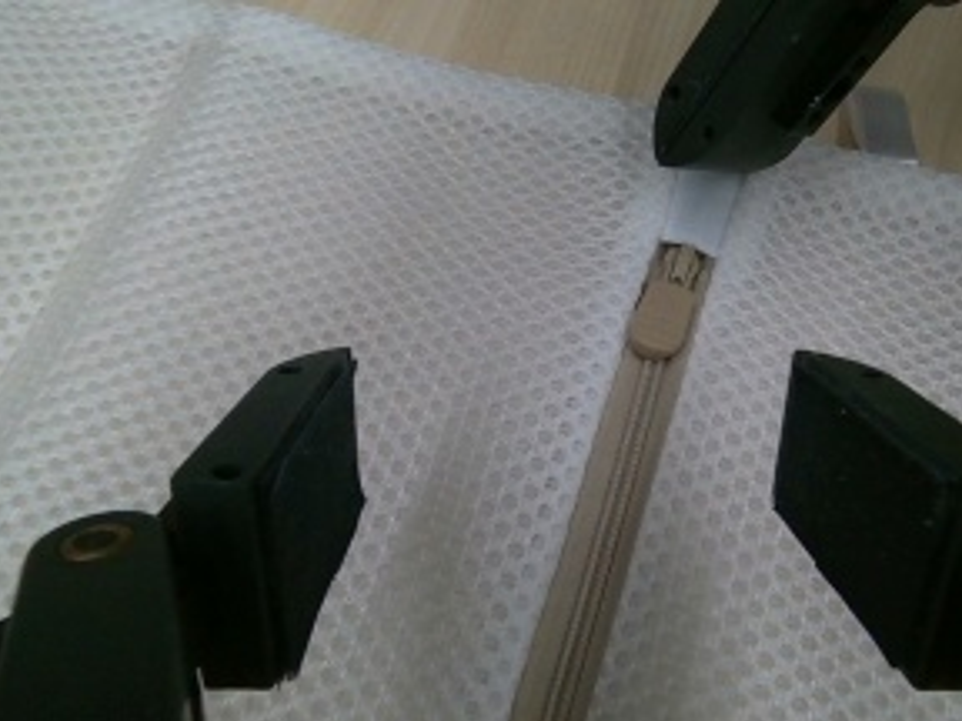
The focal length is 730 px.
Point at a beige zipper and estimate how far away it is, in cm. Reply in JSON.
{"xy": [549, 709], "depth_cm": 11.9}
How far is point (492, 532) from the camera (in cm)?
12.9
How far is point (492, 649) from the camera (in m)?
0.12
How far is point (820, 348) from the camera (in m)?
0.14
